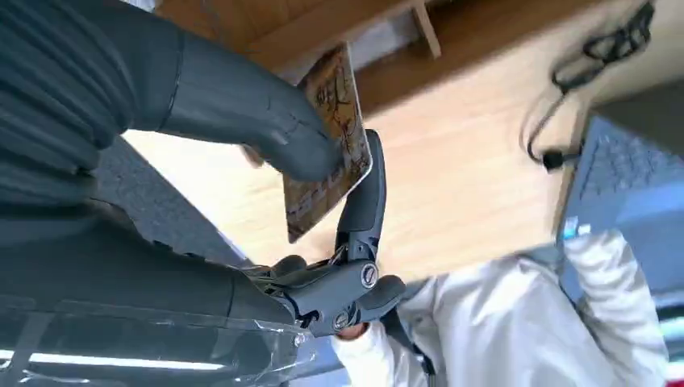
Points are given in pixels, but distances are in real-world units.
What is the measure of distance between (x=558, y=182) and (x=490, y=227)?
11.2 centimetres

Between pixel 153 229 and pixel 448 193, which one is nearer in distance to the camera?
pixel 448 193

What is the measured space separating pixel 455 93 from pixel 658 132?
17.2cm

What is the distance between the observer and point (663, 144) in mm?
281

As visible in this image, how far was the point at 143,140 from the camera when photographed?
13.00 inches

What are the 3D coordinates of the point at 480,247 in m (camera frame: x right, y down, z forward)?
(0.222, 0.082, 0.562)

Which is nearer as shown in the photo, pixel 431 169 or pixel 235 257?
pixel 431 169

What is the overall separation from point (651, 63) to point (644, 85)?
1.11 inches

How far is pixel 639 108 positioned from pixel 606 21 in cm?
9.6

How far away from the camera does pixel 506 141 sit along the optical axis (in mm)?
395

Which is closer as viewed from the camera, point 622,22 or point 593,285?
point 622,22

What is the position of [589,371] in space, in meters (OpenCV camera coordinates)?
(0.557, 0.396, 0.779)

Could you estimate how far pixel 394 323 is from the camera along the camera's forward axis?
3.111 feet

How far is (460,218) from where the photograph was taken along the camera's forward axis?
49.6 cm

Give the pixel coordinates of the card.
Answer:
(343, 118)

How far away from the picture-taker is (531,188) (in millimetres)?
467

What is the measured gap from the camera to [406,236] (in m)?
0.511

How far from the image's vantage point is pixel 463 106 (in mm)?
349
